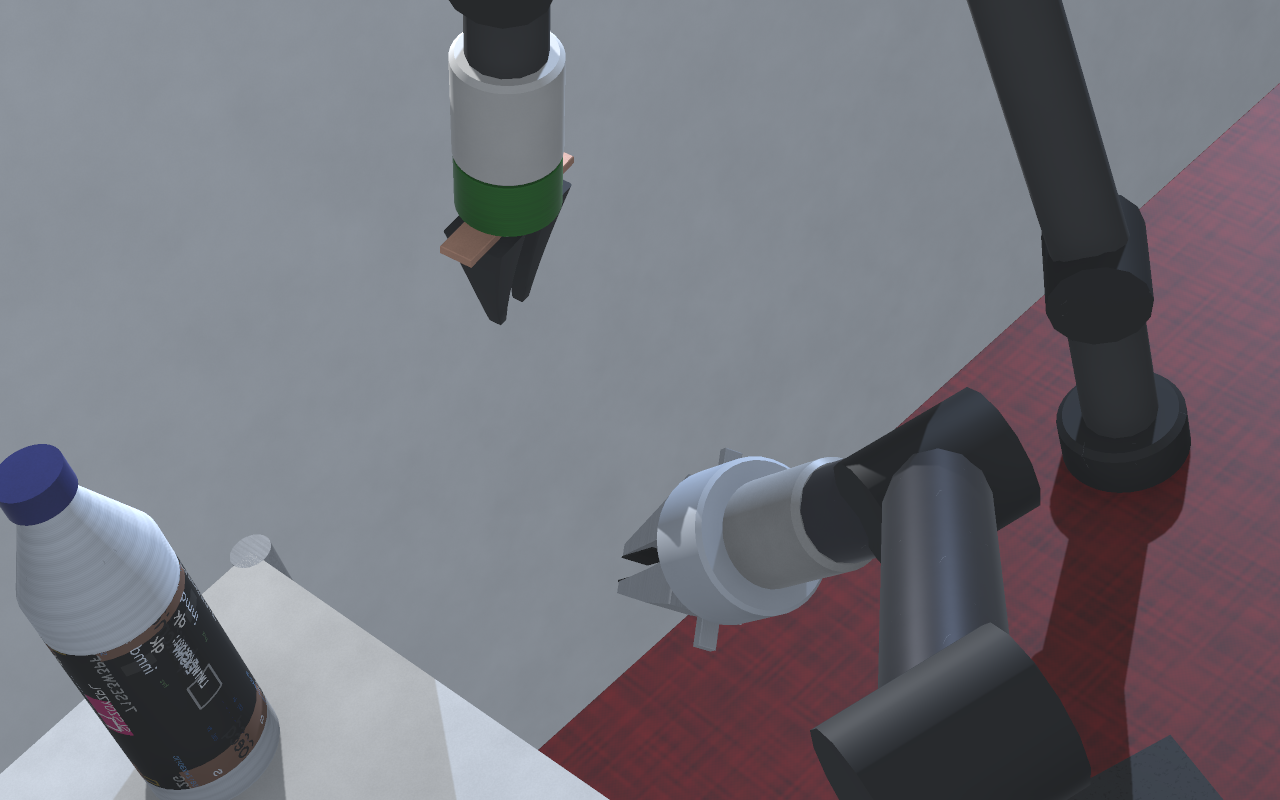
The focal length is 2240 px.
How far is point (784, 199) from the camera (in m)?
1.68
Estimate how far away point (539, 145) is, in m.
1.20
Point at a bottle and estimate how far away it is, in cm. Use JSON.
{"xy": [134, 633], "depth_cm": 87.2}
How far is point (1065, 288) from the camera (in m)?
1.24
